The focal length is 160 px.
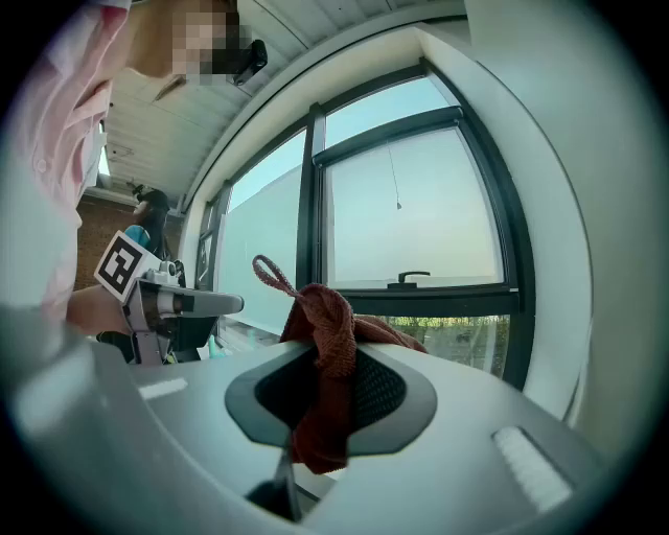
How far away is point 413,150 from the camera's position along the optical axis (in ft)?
2.117

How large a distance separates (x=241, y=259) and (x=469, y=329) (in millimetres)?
1719

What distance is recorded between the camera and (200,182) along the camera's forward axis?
76.48 inches

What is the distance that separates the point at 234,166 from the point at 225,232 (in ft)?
2.877

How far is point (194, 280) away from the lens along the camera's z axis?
225.8 centimetres

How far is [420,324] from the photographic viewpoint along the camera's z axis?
57.3cm

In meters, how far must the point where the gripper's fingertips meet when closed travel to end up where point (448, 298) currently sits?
0.550

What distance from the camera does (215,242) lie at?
181.2 cm

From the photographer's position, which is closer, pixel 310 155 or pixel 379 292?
pixel 379 292

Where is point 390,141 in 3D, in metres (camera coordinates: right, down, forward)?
(0.302, -0.647, 0.702)

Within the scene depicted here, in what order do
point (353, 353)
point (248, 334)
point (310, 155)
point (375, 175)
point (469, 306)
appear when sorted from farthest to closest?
1. point (248, 334)
2. point (310, 155)
3. point (375, 175)
4. point (469, 306)
5. point (353, 353)

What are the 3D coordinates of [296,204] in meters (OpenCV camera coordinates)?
(-0.256, -0.393, 1.024)

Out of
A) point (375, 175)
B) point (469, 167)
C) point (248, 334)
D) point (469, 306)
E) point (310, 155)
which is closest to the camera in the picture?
point (469, 306)

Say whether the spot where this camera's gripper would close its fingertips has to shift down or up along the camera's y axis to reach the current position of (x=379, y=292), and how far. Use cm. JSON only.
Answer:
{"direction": "down", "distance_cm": 6.7}

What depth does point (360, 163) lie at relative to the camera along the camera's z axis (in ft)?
2.649

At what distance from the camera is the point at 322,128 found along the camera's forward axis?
96.7 cm

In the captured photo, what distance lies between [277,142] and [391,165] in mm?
1297

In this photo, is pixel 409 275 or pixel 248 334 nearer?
pixel 409 275

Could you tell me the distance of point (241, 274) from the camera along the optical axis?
1.382 metres

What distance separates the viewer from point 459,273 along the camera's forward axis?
0.513 meters

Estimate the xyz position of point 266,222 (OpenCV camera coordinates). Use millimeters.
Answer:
(-558, -329, 1219)

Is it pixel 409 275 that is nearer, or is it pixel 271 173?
pixel 409 275

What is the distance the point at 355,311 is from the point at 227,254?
1.702 metres

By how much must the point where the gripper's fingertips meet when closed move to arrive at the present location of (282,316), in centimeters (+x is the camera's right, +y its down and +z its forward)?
(-34.0, 31.3, 90.3)

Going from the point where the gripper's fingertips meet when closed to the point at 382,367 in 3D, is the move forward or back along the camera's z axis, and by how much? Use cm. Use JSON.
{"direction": "back", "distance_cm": 4.2}

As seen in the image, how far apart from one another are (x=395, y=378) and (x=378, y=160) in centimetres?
93.5

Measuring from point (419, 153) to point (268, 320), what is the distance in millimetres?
1424
